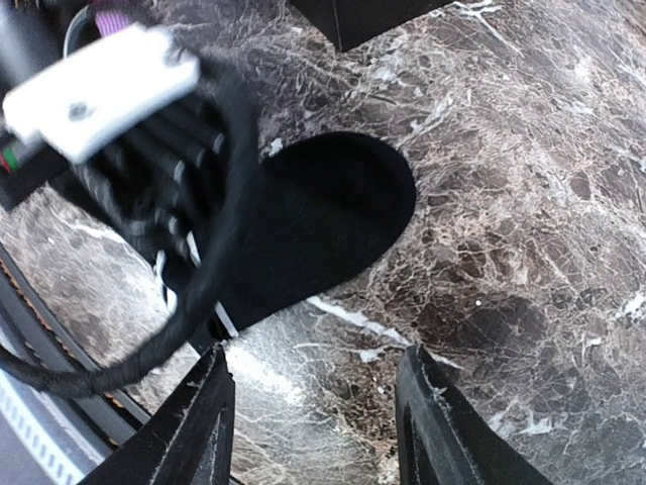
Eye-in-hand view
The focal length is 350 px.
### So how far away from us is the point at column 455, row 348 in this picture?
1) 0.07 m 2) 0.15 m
2

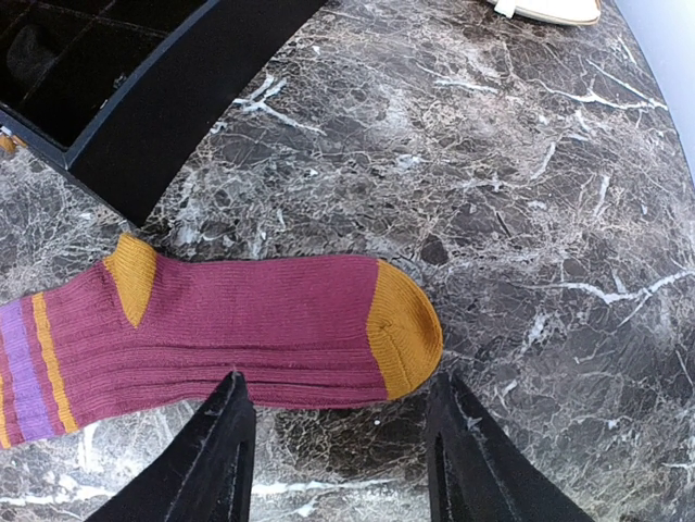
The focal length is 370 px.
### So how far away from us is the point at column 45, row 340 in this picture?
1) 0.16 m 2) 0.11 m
1

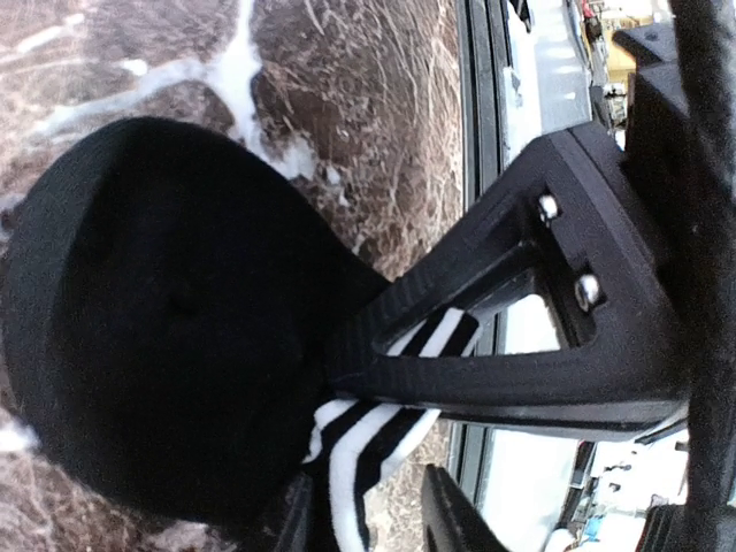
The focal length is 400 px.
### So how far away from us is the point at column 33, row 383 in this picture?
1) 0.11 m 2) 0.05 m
2

